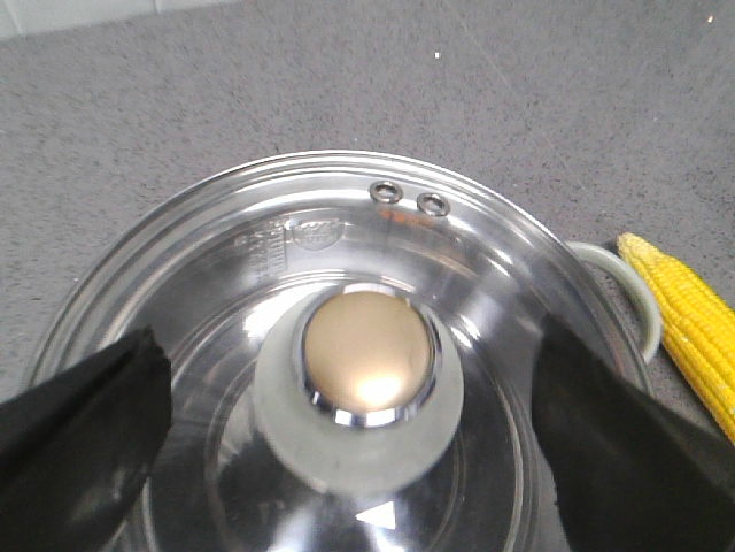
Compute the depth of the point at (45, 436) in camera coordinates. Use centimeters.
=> 7.0 cm.
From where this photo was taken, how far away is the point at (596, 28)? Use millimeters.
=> 574 mm.
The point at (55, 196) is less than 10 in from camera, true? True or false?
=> False.
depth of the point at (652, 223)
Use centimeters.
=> 45.0 cm.
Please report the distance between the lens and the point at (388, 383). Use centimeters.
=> 16.6 cm.
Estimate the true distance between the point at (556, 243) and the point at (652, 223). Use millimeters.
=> 238 mm.
